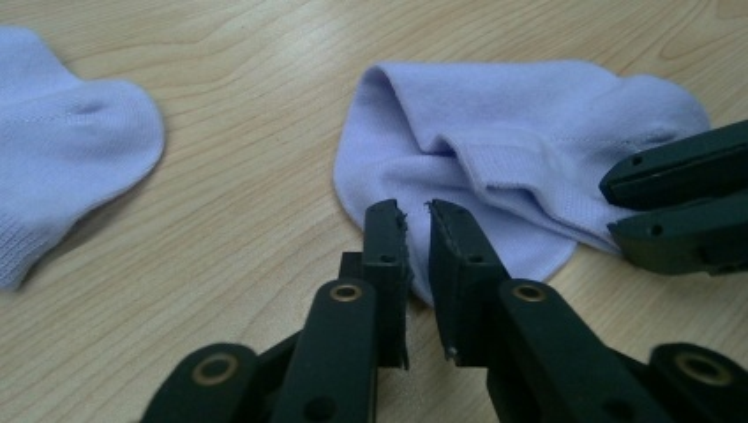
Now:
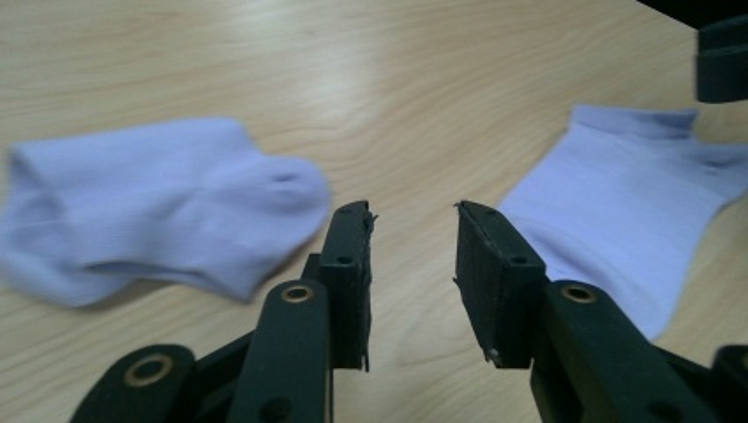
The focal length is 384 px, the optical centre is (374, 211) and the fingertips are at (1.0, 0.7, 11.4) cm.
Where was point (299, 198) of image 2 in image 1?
[107, 136]
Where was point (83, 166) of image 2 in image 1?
out of view
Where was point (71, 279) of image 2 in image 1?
out of view
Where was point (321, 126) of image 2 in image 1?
[176, 39]
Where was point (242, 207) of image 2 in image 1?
[18, 153]
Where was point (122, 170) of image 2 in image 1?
out of view
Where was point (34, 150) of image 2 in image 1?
out of view
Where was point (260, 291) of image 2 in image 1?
[40, 273]
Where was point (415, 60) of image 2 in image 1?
out of view
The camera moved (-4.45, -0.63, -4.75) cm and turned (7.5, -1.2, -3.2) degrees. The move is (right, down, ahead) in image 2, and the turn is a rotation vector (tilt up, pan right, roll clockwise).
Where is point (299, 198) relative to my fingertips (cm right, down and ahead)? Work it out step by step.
In image 1: (107, 136)
Lens distortion: small
Without the rotation = (107, 136) rotated by (-7.5, 1.2, 3.2) degrees = (127, 174)
Shift in x = 127 - 299 = -172 px
Pixels from centre = 127 - 374 = -247 px
Depth = (focal length × move right - pixels from centre × move ahead) / shift = (384 × (-4.45) - (-247) × (-4.75)) / (-172) = (-1708.8 - 1173.25) / (-172) = -2882.05 / (-172) = 16.8 cm
Right of the camera = (x - centre x) × depth / focal length = (299 - 374) × 16.8 / 384 = -3.3 cm
Down from the camera = (y - centre y) × depth / focal length = (198 - 211) × 16.8 / 384 = -0.6 cm
Offset = (right, down, depth) - fingertips = (-3.3, -0.6, 16.8) - (1.0, 0.7, 11.4) = (-4.3, -1.3, 5.4) cm
Is that point where the fingertips would close? no
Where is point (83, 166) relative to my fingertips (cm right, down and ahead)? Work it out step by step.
In image 1: out of view, so can't triangulate
Estimated depth ≈ 14.8 cm
Right of the camera = (x - centre x) × depth / focal length = (83 - 374) × 14.8 / 384 = -11.2 cm
Down from the camera = (y - centre y) × depth / focal length = (166 - 211) × 14.8 / 384 = -1.7 cm
Offset = (right, down, depth) - fingertips = (-11.2, -1.7, 14.8) - (1.0, 0.7, 11.4) = (-12.2, -2.4, 3.4) cm
Is that point where the fingertips would close? no
